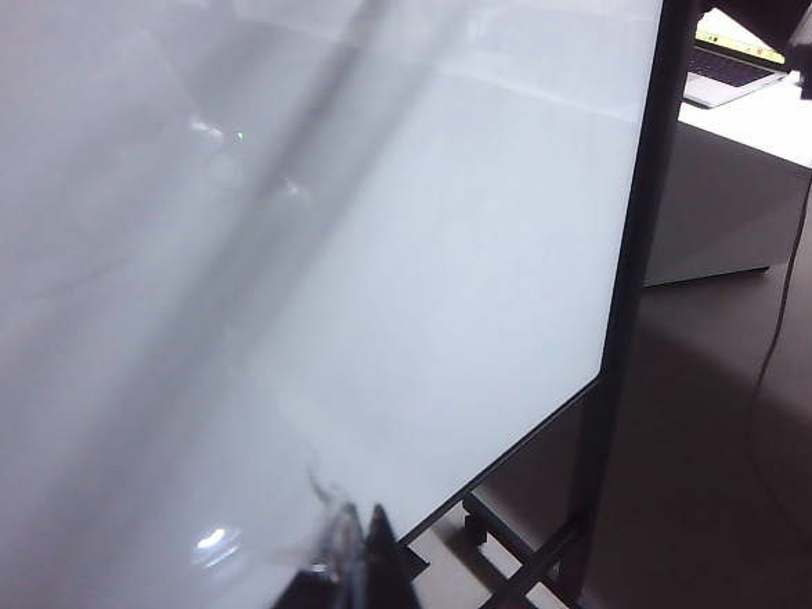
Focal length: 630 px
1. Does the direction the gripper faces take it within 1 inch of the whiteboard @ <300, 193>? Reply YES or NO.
NO
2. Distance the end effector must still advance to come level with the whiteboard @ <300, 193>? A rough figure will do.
10 inches
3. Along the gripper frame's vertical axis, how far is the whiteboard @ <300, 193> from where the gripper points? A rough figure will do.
down: 2 inches
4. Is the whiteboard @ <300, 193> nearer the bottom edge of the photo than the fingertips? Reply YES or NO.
NO
